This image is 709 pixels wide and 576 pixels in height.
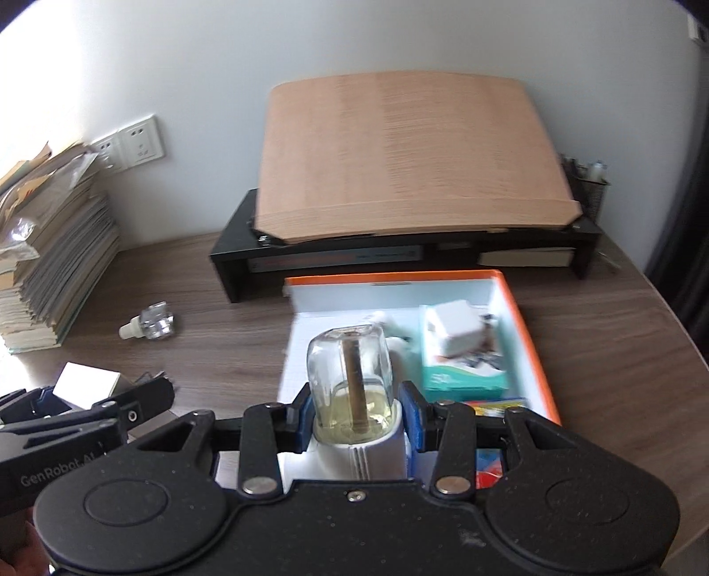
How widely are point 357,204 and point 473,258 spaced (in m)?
0.181

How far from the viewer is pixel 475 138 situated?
35.6 centimetres

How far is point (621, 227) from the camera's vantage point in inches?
21.52

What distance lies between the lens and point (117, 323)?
0.395 m

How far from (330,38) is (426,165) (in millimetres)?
251

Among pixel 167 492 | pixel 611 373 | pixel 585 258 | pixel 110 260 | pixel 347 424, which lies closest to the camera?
pixel 167 492

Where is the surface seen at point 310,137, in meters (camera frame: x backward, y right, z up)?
(-0.371, -0.057, 0.216)

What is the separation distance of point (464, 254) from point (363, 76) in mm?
296

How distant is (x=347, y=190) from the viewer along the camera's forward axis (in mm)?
350

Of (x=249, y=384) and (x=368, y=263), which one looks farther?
(x=368, y=263)

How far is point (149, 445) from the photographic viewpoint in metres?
0.068

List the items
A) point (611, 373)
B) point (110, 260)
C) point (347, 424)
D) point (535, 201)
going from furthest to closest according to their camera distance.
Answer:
point (110, 260) → point (535, 201) → point (611, 373) → point (347, 424)

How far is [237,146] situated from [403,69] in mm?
285

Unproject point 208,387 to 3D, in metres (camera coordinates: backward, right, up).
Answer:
(-0.307, -0.151, -0.078)

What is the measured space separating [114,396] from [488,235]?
1.164ft

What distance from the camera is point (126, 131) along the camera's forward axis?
0.411m

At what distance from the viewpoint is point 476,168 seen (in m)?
0.347

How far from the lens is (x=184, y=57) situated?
0.348 metres

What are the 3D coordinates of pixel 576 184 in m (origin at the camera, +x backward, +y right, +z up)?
(-0.428, 0.364, 0.209)

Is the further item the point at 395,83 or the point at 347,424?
the point at 395,83

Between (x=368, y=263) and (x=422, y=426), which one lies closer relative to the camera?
(x=422, y=426)

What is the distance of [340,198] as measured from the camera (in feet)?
1.145

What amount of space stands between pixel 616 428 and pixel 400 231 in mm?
294
